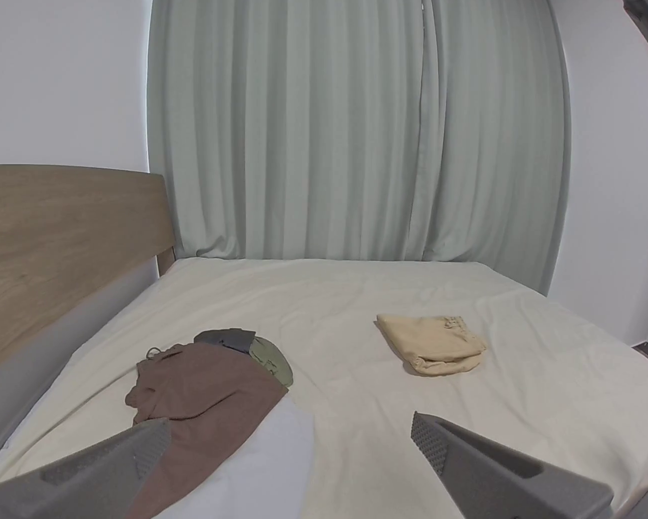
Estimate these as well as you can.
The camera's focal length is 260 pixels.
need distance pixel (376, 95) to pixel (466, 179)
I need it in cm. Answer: 73.0 cm or so.
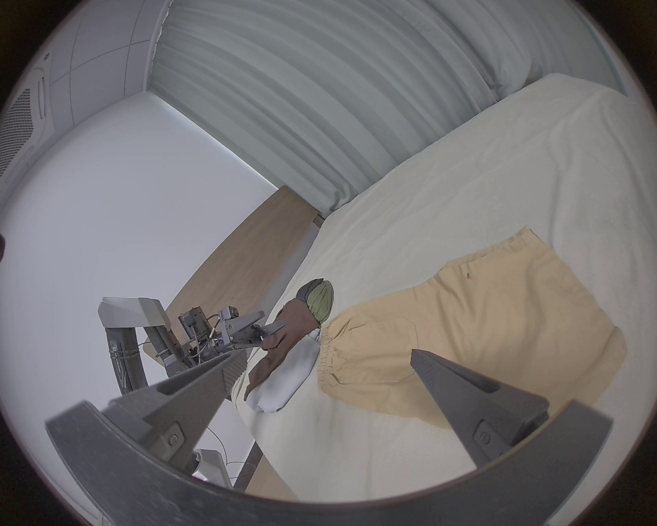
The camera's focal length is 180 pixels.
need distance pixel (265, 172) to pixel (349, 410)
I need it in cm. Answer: 159.4 cm or so.
